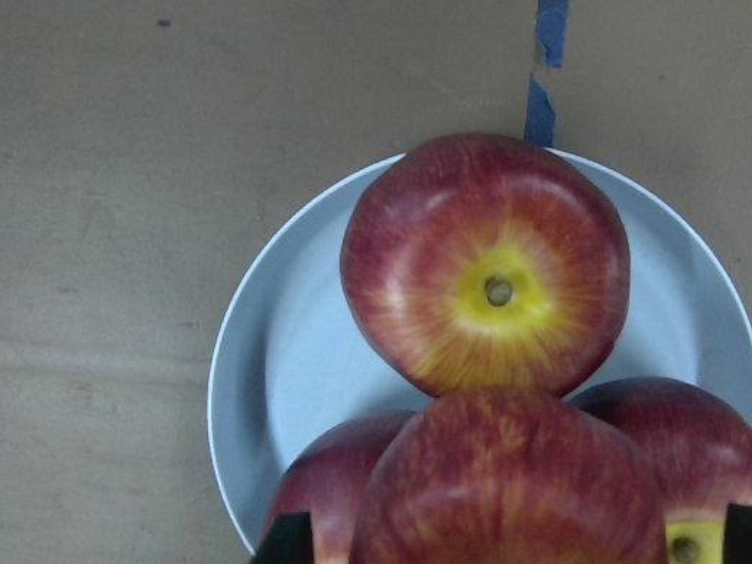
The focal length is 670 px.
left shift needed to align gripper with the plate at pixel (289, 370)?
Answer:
Yes.
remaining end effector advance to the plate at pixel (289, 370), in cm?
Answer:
7.4 centimetres.
